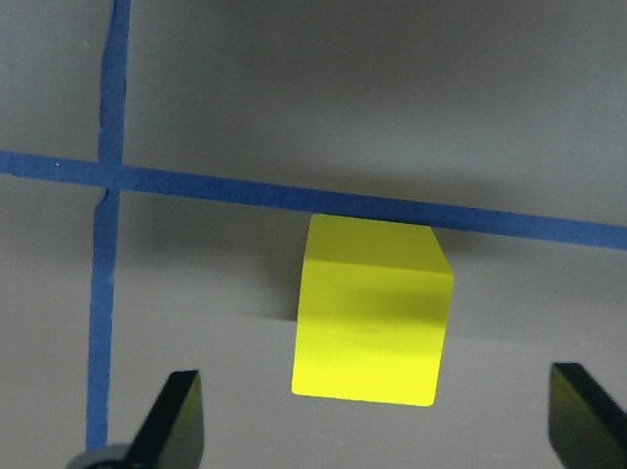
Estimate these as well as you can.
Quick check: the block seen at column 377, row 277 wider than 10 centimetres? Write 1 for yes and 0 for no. 0
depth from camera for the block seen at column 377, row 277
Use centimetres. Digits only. 18.5
